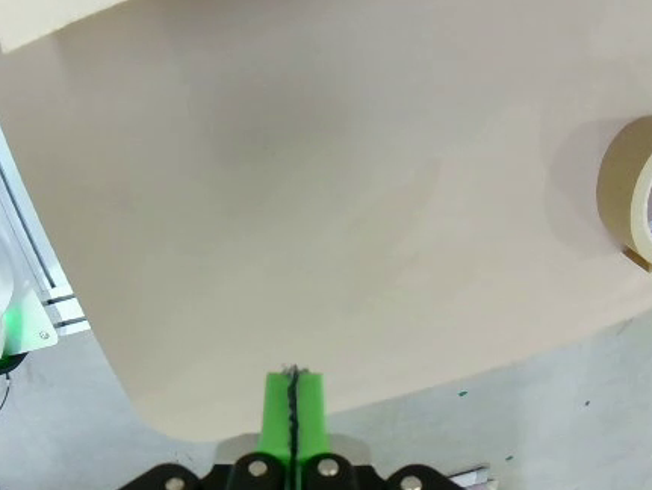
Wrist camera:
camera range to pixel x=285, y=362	42.4 centimetres
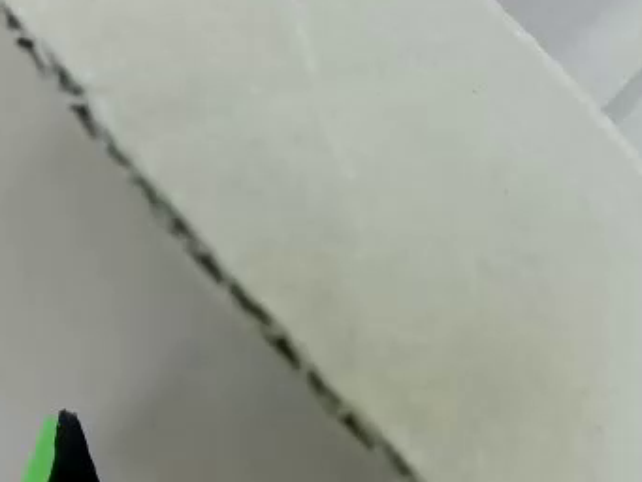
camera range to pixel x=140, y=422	24.7 centimetres
